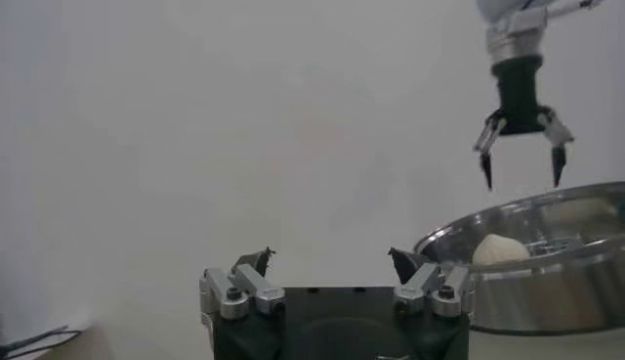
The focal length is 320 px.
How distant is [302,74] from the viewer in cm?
69.6

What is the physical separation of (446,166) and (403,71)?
0.774 ft

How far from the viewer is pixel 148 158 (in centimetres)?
68.8

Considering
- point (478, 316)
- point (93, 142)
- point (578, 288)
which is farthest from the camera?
point (93, 142)

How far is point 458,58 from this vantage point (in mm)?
732

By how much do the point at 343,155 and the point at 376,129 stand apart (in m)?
0.09

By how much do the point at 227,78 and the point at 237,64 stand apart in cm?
3.9

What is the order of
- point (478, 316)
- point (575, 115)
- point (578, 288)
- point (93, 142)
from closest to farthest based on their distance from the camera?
point (578, 288) → point (478, 316) → point (93, 142) → point (575, 115)

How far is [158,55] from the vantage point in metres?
0.68

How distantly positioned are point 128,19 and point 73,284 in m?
0.58

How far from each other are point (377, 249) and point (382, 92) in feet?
1.15

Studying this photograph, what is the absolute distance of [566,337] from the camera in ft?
0.95

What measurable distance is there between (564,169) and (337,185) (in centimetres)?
58.4

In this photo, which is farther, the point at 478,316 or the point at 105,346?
the point at 105,346

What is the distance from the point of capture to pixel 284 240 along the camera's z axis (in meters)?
0.71

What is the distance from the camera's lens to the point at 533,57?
48.9 centimetres

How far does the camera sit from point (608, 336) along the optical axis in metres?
0.28

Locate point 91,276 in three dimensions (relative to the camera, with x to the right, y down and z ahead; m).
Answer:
(-0.483, 0.198, 0.696)

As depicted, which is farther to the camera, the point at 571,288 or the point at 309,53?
the point at 309,53

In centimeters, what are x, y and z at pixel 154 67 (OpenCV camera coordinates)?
(-33.4, -25.0, 67.8)

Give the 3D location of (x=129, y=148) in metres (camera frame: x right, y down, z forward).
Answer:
(-0.392, -0.079, 0.685)

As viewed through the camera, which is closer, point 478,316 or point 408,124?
point 478,316

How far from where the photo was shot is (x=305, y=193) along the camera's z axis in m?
0.71
